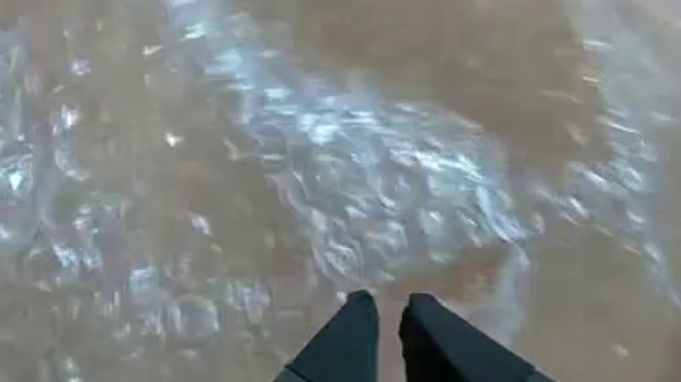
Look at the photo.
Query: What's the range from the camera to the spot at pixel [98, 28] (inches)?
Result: Relative to the camera, the spot at pixel [98, 28] sits at a depth of 4.2 in.
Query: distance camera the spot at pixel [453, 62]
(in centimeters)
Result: Relative to the camera, the spot at pixel [453, 62] sits at a depth of 11.4 cm.
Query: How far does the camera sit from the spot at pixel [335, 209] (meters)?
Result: The spot at pixel [335, 209] appears at a camera distance of 0.116 m.
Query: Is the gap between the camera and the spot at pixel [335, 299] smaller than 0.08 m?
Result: no
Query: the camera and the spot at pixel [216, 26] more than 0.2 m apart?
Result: no
